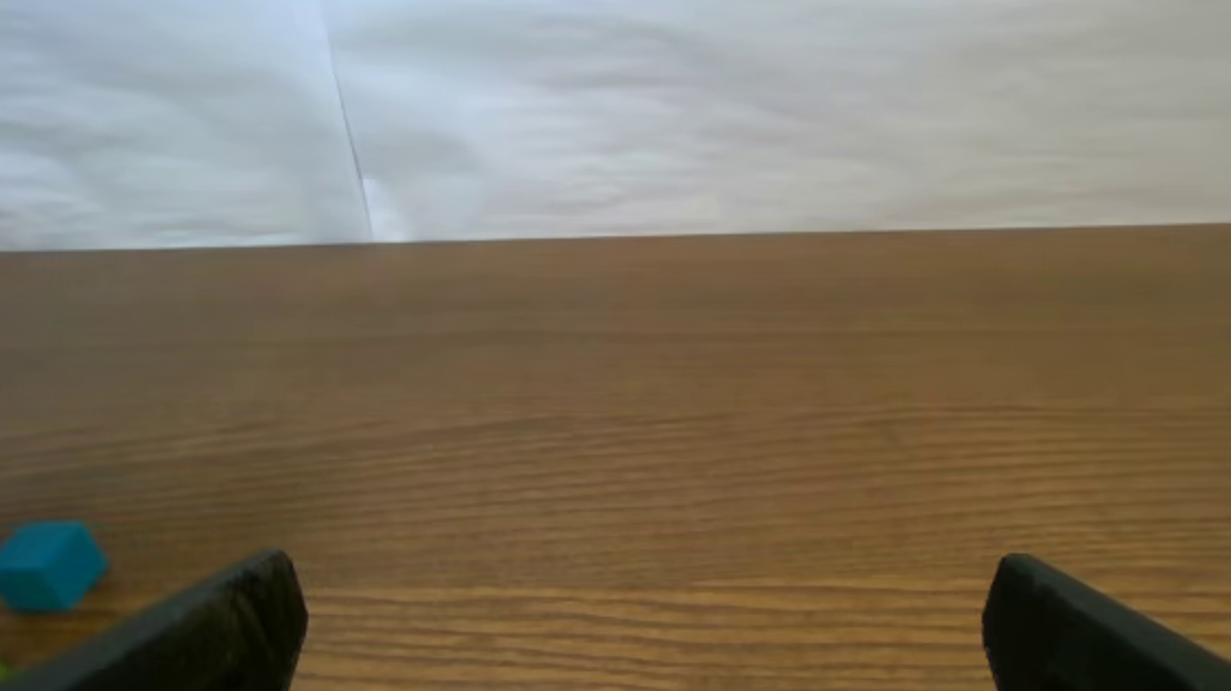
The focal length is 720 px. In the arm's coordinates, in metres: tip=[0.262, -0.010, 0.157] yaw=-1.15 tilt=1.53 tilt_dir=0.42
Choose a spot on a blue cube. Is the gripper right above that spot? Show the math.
Blue cube: pixel (42, 560)
Spot straight below the gripper: below the image
Gap right in the image: about -0.257 m
Gap up in the image: about 0.140 m
Image right, in the arm's axes = (cos(yaw), sin(yaw)) = (cos(-1.15), sin(-1.15)) = (0.408, -0.913)
Image up, in the arm's axes = (-sin(yaw), cos(yaw)) = (0.913, 0.408)
Move = gap right * image right + gap up * image up = -0.257 * (0.408, -0.913) + 0.140 * (0.913, 0.408) = (0.023, 0.292) m
New position = tip + move = (0.262, -0.010) + (0.023, 0.292) = (0.285, 0.282) m
Distance to move = sqrt(0.023^2 + 0.292^2) = 0.293 m
Lined up (within 0.02 m)? 0.293 >= 0.02, so no
